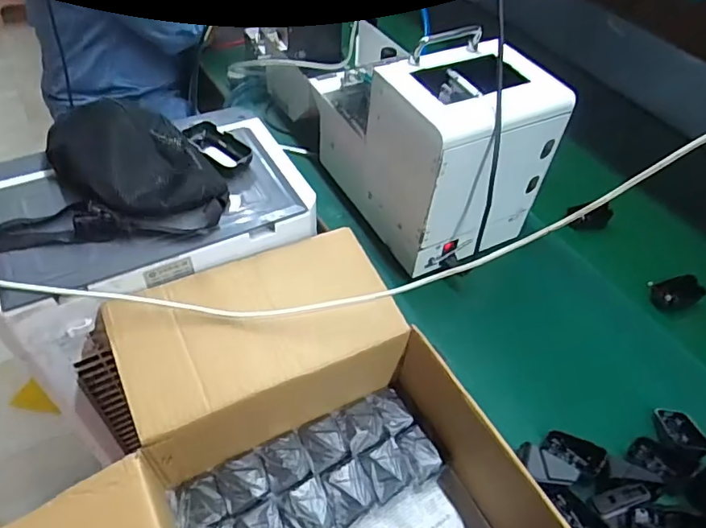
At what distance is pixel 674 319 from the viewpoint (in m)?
0.933

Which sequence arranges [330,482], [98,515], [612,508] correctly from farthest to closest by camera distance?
[330,482] > [612,508] > [98,515]

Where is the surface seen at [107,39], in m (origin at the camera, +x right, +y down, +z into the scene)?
(-0.559, -0.513, 1.204)

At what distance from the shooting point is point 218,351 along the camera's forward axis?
65.9cm

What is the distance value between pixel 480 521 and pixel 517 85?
1.964 ft

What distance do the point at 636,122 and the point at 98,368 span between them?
4.623ft

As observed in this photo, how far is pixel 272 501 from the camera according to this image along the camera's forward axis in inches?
27.35

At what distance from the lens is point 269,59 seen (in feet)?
3.377

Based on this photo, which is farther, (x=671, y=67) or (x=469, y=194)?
(x=671, y=67)

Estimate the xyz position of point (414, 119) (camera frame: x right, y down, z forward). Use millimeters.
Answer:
(76, -178, 651)

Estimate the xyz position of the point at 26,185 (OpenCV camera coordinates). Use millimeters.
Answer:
(-453, -109, 735)

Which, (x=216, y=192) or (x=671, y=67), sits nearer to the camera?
(x=216, y=192)

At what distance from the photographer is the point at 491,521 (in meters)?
0.717

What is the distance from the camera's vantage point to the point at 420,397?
2.550 feet

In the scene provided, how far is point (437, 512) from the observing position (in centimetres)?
75.6

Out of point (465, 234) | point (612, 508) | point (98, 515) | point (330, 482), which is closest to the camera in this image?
point (98, 515)

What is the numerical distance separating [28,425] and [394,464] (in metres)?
1.343

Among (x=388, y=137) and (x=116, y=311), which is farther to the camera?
(x=388, y=137)

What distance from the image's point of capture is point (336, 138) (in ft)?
2.945

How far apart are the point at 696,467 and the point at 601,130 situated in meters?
1.154

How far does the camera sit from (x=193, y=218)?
69.7cm

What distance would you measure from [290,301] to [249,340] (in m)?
0.090

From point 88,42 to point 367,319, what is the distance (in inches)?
37.80
